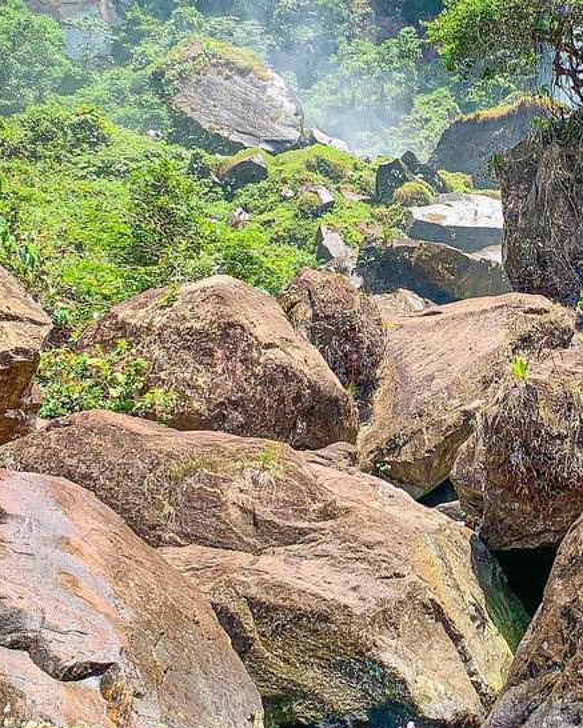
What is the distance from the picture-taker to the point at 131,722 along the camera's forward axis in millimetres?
6670

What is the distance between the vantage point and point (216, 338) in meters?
13.1

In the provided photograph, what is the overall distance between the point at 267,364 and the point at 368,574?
4.17m

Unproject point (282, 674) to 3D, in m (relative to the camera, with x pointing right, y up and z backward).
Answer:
(-0.05, -2.13, -8.84)

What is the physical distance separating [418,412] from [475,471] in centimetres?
345

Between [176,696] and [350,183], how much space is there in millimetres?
33069

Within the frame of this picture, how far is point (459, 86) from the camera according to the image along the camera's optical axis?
50.6 metres

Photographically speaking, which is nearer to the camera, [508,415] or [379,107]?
[508,415]

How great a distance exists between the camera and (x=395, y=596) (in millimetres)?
9051

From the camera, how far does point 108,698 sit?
669 centimetres

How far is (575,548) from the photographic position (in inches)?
327

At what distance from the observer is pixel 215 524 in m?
9.98

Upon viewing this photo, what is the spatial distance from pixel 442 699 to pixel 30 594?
3322 millimetres

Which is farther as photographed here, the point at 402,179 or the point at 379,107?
the point at 379,107

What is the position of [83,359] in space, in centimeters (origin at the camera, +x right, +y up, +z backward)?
(-211, 5, -1324)

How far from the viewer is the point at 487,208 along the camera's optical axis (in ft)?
114

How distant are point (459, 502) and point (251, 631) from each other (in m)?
3.52

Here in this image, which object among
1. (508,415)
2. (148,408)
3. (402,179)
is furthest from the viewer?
(402,179)

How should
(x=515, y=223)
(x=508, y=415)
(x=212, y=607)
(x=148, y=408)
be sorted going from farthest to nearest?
(x=515, y=223)
(x=148, y=408)
(x=508, y=415)
(x=212, y=607)

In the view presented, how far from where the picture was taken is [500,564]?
11.1 metres

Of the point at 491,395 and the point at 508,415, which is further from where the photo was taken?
the point at 491,395

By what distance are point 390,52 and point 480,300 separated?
3692cm

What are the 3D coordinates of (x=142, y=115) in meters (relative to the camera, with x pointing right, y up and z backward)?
(-5.18, 8.75, -44.91)
